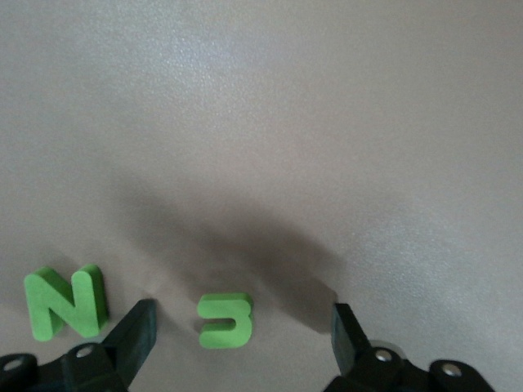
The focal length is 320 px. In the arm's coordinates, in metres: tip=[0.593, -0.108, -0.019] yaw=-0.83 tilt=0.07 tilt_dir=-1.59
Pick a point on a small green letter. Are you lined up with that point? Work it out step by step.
Small green letter: pixel (231, 334)
Where the gripper would land: (244, 319)
Offset right in the image ≈ -0.005 m
Offset up in the image ≈ 0.005 m, after correcting for the viewing angle (in raw pixels, the point is below the landing spot)
Image right, in the arm's axes = (cos(yaw), sin(yaw)) = (cos(-0.83), sin(-0.83)) = (0.675, -0.738)
Image up, in the arm's axes = (-sin(yaw), cos(yaw)) = (0.738, 0.675)
Move = offset right × image right + offset up × image up = -0.005 × (0.675, -0.738) + 0.005 × (0.738, 0.675) = (0.000, 0.007) m
Target = tip + move = (0.593, -0.108) + (0.000, 0.007) = (0.593, -0.101) m
Length of the move = √(0.000² + 0.007²) = 0.007 m
Lined up (within 0.02 m)? 0.007 < 0.02, so yes
